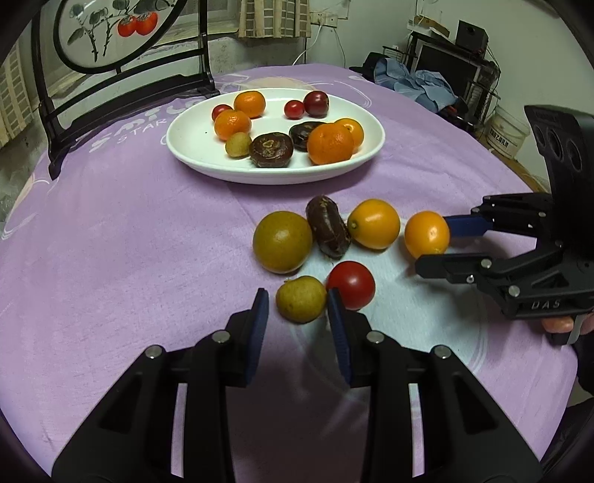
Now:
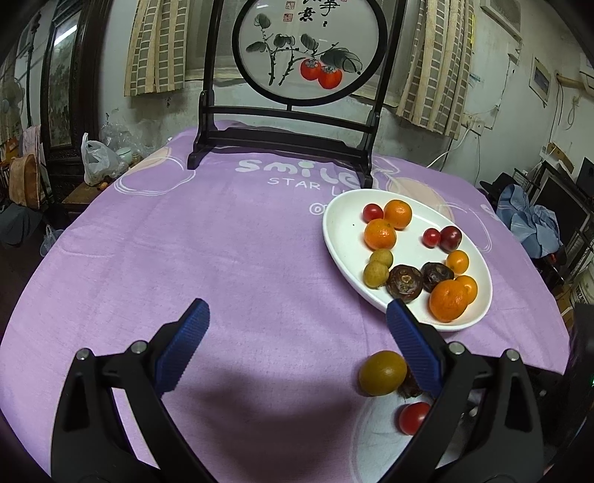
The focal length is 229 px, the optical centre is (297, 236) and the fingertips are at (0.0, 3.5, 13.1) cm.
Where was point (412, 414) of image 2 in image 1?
[341, 280]
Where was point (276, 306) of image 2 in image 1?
[148, 235]
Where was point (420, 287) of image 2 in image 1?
[291, 147]
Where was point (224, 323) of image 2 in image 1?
[107, 280]
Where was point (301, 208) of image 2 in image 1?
[152, 145]
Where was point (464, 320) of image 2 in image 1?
[357, 156]
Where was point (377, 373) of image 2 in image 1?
[270, 242]
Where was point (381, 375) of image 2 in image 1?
[275, 241]
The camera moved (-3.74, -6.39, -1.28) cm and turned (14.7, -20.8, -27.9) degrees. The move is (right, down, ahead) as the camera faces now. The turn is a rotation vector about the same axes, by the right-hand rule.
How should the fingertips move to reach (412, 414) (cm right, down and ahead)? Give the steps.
Match in image 1: (341, 280)
Lens distortion: too large to triangulate
Estimated depth ≈ 12.0 cm
Right of the camera ≈ 9.0 cm
Down from the camera ≈ 13.9 cm
From the fingertips = (right, down, depth) − fingertips = (9.0, 13.9, 12.0) − (0.0, 3.5, 13.1) = (9.0, 10.4, -1.1) cm
Is that point where the fingertips would close? no
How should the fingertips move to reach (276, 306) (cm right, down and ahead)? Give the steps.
Match in image 1: (148, 235)
Lens distortion: too large to triangulate
Estimated depth ≈ 20.6 cm
Right of the camera ≈ -1.9 cm
Down from the camera ≈ 6.5 cm
From the fingertips = (right, down, depth) − fingertips = (-1.9, 6.5, 20.6) − (0.0, 3.5, 13.1) = (-1.9, 3.0, 7.5) cm
Is that point where the fingertips would close? no
